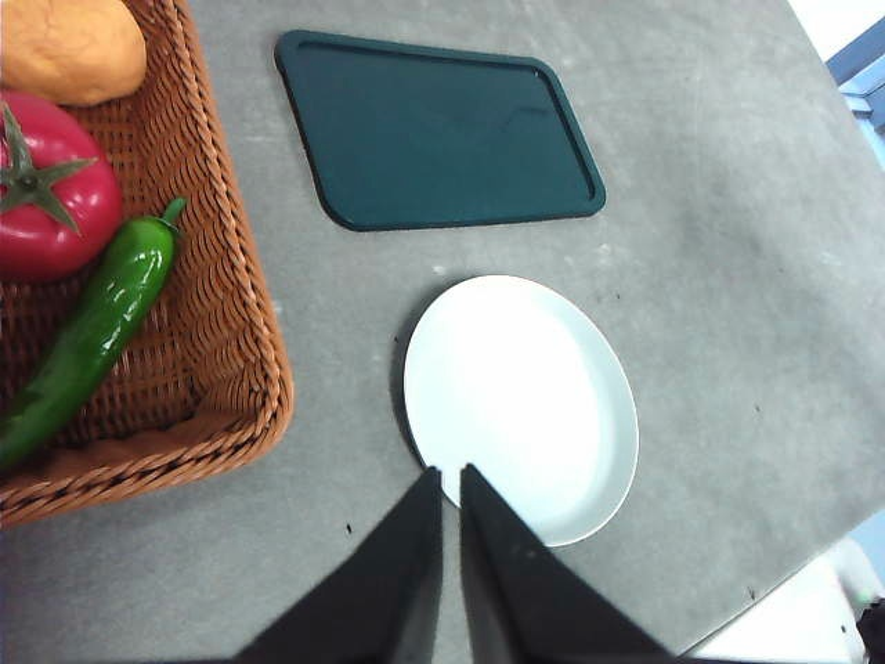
Forward gap along the gripper's pointing direction between gripper tips and the tomato?
A: 10.1 cm B: 17.5 cm
B: 17.5 cm
Forward gap along the gripper's pointing direction between gripper tips and the white plate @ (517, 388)?
A: 52.9 cm B: 166.3 cm C: 93.8 cm D: 29.8 cm
D: 29.8 cm
Forward gap along the gripper's pointing direction between gripper tips and the green pepper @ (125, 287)?
A: 19.0 cm B: 29.0 cm C: 12.4 cm
A: 19.0 cm
